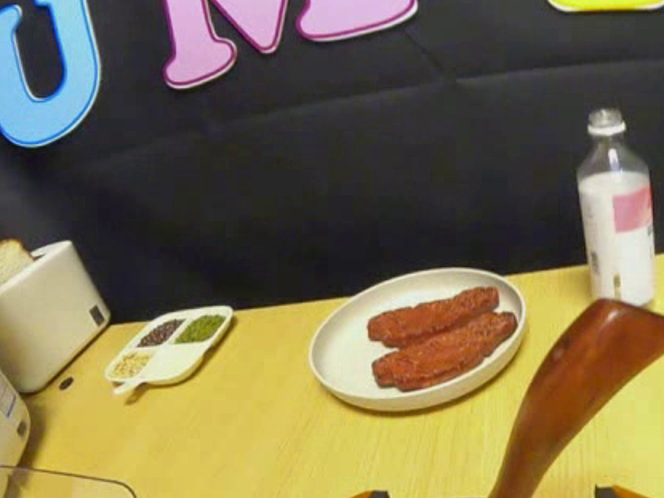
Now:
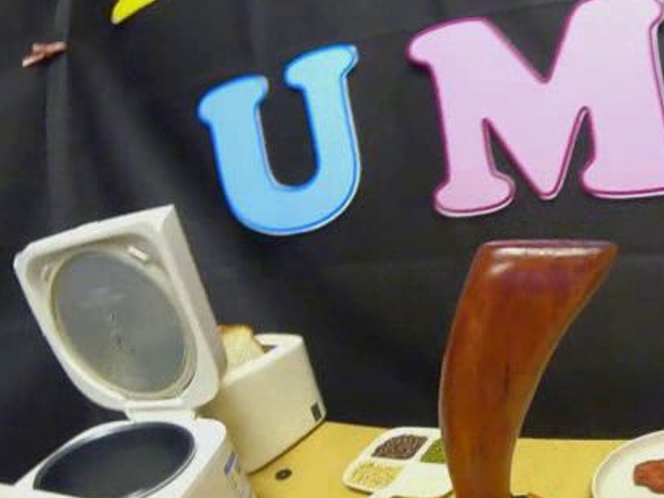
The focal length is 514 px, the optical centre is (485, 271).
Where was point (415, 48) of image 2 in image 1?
out of view
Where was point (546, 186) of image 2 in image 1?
[265, 41]
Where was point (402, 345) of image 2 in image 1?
[164, 227]
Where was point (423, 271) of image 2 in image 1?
[168, 149]
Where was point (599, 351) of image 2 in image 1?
[341, 208]
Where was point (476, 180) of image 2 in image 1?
[199, 49]
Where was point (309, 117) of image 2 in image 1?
[56, 30]
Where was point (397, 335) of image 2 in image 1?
[158, 218]
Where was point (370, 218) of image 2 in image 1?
[112, 112]
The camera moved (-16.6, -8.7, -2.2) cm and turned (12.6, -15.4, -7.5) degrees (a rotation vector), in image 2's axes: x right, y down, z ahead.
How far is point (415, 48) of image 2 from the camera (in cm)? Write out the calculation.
Same point in image 1: out of view, so can't triangulate
Estimated depth ≈ 68.0 cm
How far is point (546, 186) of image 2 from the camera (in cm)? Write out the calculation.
Same point in image 1: (265, 41)
Lens distortion: too large to triangulate
Estimated depth ≈ 68.0 cm
